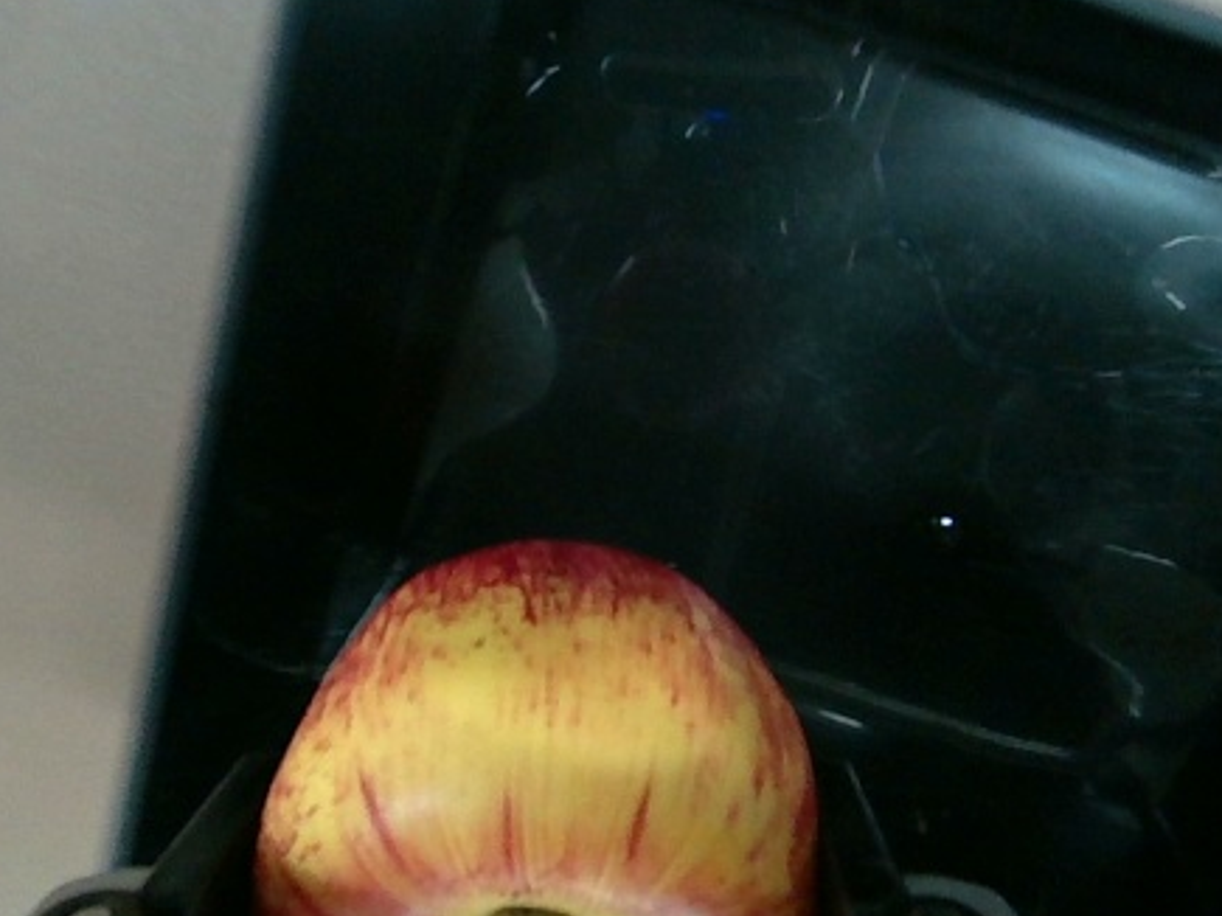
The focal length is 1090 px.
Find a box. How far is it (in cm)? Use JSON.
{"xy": [914, 302], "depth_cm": 26.7}
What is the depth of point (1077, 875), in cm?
31.2
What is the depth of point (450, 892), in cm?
11.9
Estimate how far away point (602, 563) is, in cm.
14.5
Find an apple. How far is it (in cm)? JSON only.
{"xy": [535, 821], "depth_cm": 11.8}
